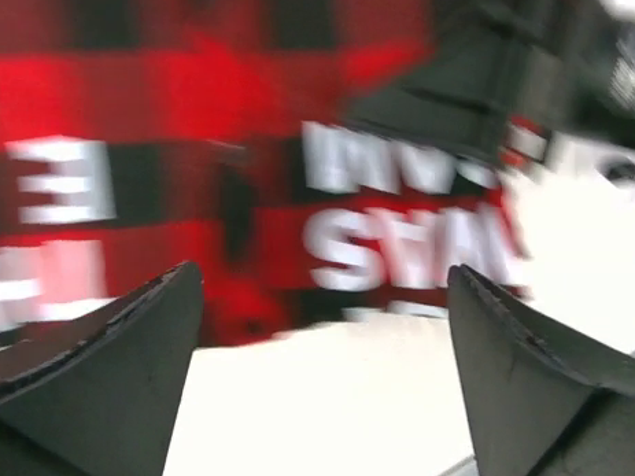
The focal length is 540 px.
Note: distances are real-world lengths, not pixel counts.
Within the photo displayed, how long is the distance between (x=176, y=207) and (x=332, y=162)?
8.2cm

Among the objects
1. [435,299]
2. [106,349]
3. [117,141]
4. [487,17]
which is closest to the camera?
[106,349]

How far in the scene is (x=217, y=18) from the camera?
0.256 m

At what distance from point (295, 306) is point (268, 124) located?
0.317 feet

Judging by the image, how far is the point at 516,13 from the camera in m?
0.214

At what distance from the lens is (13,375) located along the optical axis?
7.6 centimetres

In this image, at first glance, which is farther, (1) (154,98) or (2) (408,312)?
(2) (408,312)

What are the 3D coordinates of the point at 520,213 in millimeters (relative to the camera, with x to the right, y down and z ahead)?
(125, -15, 325)

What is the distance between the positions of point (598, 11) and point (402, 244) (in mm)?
151

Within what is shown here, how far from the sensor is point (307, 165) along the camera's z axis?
11.11 inches

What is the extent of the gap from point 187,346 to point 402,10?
0.223 m

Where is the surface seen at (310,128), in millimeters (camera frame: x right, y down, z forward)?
(-3, -57, 278)

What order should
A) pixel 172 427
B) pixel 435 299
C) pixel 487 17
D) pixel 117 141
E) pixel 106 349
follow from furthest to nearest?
pixel 435 299 → pixel 117 141 → pixel 487 17 → pixel 172 427 → pixel 106 349

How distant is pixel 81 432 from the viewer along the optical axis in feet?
0.281

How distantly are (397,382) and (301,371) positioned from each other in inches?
2.33

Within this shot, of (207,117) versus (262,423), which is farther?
(262,423)

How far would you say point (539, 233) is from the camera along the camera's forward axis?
329 mm

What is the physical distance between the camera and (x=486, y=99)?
0.730 feet

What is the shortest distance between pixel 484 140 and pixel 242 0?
13.4cm

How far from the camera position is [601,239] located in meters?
0.339

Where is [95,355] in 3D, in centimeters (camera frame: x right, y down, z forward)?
(-3.6, 1.9, 8.9)

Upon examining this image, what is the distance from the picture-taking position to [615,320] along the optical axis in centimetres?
34.9
